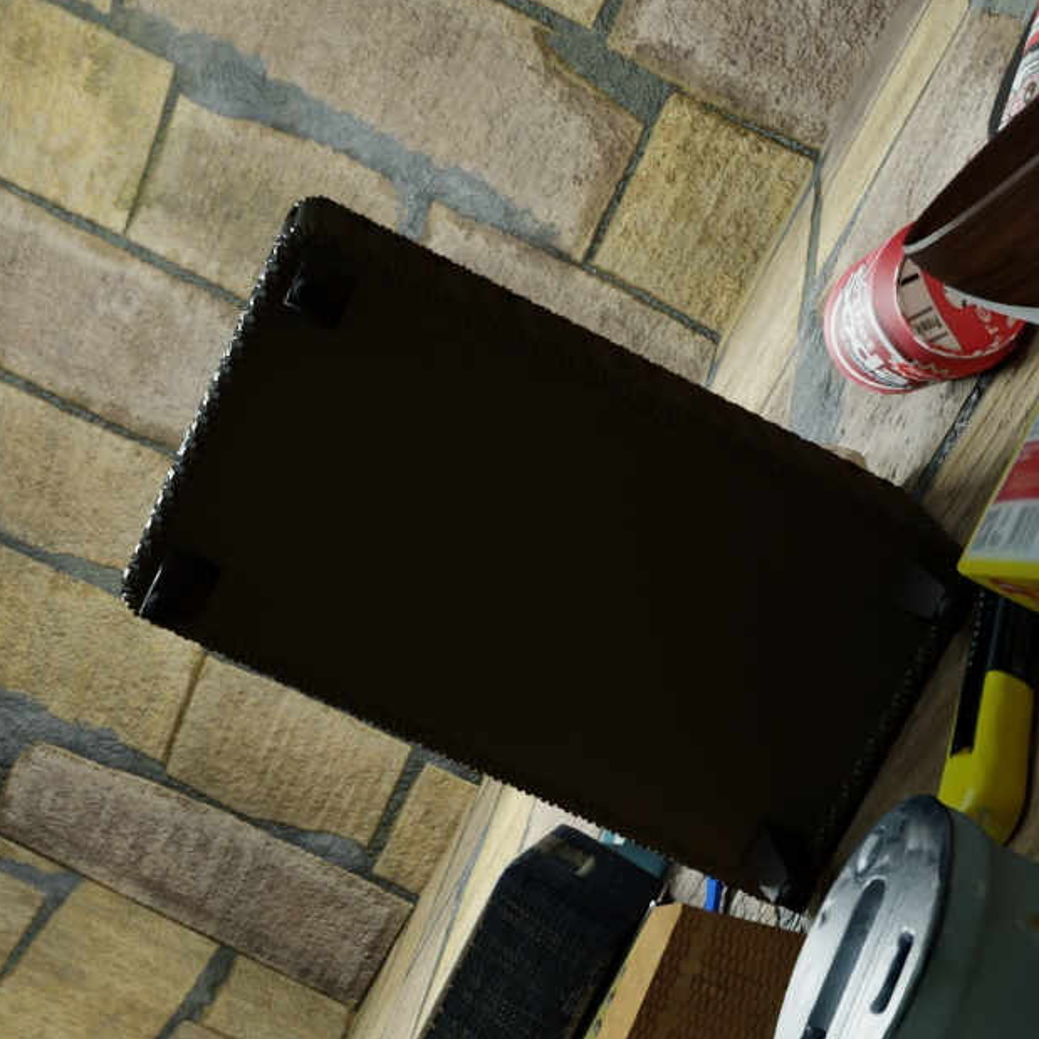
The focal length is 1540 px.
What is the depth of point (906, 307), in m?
0.71
